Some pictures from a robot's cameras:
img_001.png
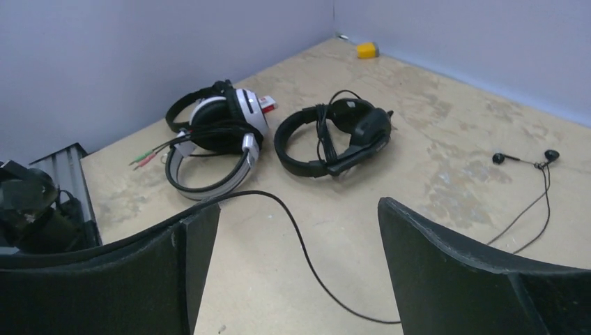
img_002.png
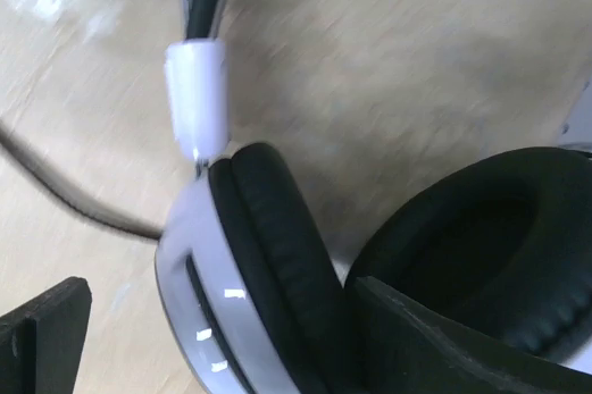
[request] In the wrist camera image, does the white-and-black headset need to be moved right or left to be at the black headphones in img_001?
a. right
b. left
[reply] a. right
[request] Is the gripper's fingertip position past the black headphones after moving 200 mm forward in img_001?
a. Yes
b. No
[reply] b. No
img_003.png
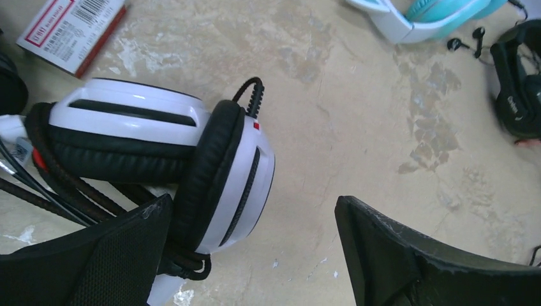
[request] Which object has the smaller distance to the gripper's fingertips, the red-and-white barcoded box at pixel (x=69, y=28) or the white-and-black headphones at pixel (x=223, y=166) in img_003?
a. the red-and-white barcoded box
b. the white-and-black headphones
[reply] b. the white-and-black headphones
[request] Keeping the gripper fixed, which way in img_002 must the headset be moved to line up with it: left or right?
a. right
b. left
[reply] b. left
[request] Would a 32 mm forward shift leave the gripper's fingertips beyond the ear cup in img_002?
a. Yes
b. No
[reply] a. Yes
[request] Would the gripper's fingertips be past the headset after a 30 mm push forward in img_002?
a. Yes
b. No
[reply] a. Yes
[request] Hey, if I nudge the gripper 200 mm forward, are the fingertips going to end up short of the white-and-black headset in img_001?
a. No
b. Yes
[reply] b. Yes
